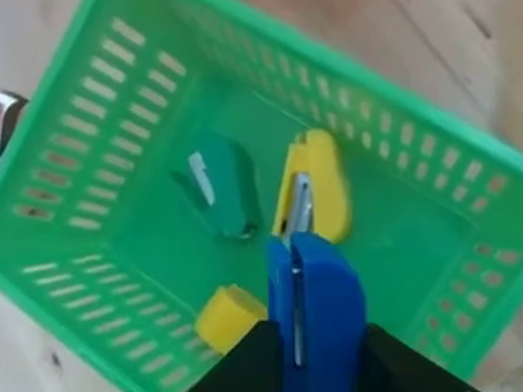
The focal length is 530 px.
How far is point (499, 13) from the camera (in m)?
0.178
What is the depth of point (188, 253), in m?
0.210
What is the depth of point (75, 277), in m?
0.189
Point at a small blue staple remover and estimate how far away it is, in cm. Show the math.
Location: (316, 308)
Endpoints: (283, 336), (364, 333)
Apparent span = sqrt((364 - 283)^2 + (336 - 333)^2) = 81 px
Physical span: about 1.5 cm
Depth = focal length * physical span / apparent span = 530 * 1.5 / 81 = 9.8 cm
